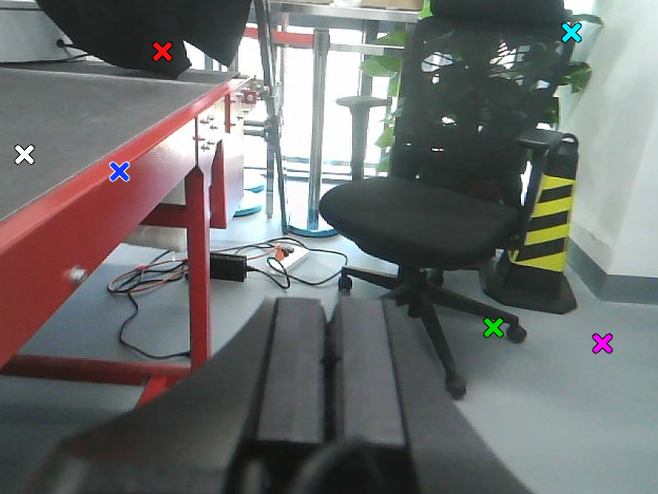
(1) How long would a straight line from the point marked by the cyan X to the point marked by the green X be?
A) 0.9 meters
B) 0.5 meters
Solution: A
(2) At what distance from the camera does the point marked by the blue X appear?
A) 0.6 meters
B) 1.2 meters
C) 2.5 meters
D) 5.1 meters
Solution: A
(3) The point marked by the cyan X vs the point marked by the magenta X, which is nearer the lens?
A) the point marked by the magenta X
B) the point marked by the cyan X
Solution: B
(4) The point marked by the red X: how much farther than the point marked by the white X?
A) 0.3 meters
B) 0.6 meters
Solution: B
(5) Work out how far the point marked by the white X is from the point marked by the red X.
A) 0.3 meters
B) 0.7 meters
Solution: B
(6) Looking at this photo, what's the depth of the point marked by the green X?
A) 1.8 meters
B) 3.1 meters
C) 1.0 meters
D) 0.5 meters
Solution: A
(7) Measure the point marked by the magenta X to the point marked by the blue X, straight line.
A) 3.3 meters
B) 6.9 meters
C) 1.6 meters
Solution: C
